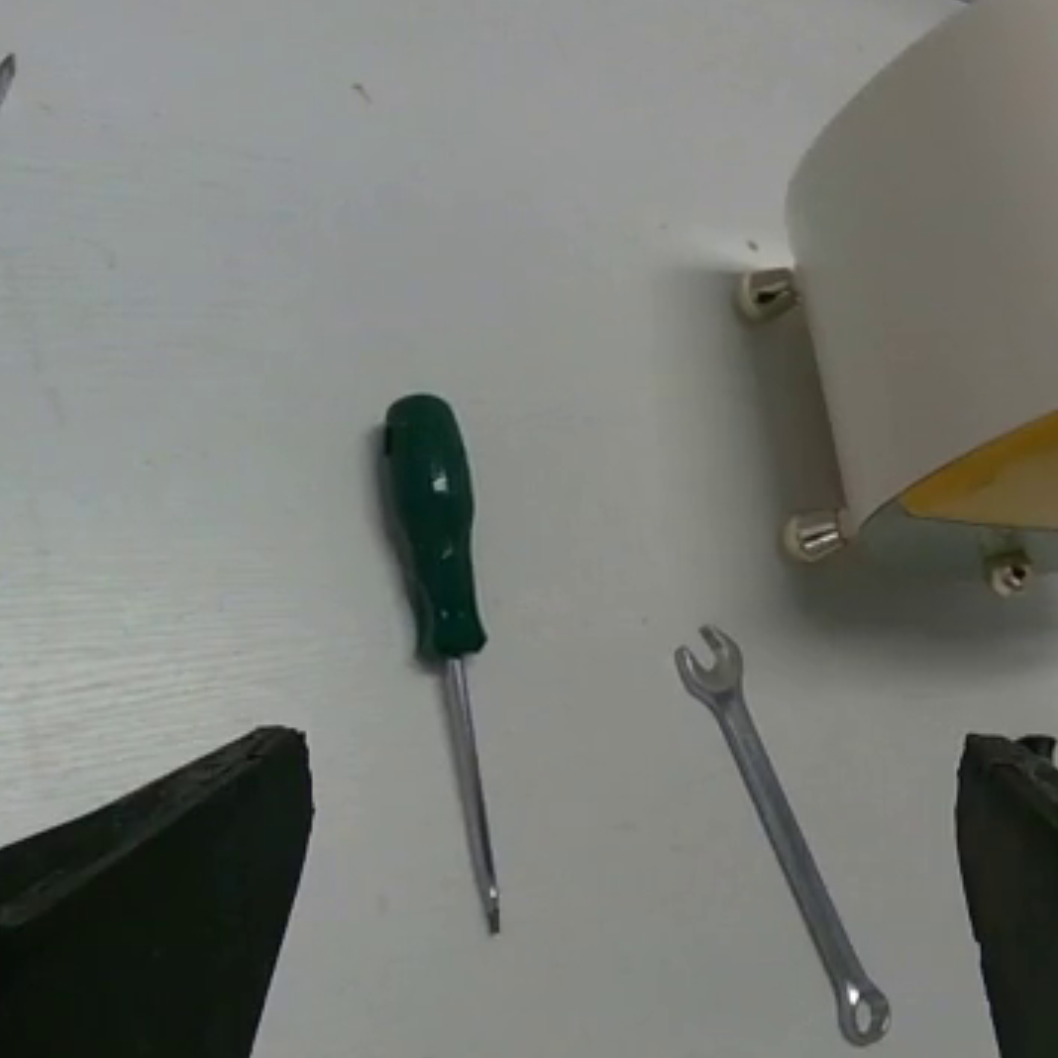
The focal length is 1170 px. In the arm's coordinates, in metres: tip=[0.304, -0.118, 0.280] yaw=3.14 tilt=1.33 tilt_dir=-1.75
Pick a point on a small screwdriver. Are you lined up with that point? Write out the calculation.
Small screwdriver: pixel (432, 485)
Going straight down, the gripper lands at: (151, 952)
Gap right in the picture ≈ 0.063 m
Gap up in the picture ≈ 0.165 m
Picture right, in the arm's axes = (cos(yaw), sin(yaw)) = (cos(3.14), sin(3.14)) = (-1.000, 0.002)
Picture up, in the arm's axes = (-sin(yaw), cos(yaw)) = (-0.002, -1.000)
Move = gap right · picture right + gap up · picture up = 0.063 · (-1.000, 0.002) + 0.165 · (-0.002, -1.000) = (-0.063, -0.165) m
New position = tip + move = (0.304, -0.118) + (-0.063, -0.165) = (0.241, -0.283) m
Length of the move = √((-0.063)² + (-0.165)²) = 0.177 m
Lined up (within 0.02 m)? 0.177 ≥ 0.02, so no
